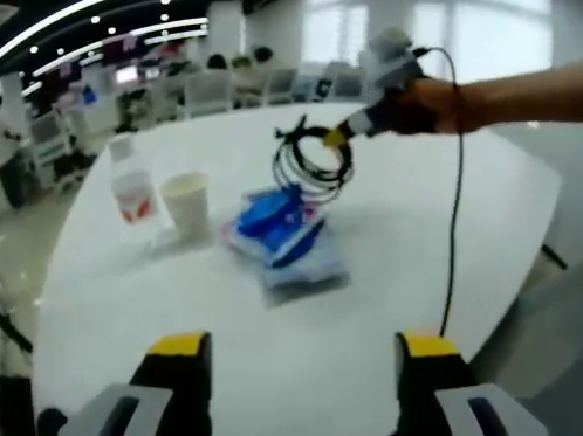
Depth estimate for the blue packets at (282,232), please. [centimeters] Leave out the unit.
33.4
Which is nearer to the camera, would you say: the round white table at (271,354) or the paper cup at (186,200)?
round white table
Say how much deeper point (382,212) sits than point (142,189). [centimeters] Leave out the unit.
14.2
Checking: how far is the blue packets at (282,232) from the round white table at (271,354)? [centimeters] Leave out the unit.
16.3
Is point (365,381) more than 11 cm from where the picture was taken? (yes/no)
Yes.
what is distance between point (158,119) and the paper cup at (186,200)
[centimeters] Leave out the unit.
293.6
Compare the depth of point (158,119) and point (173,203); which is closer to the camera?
point (173,203)
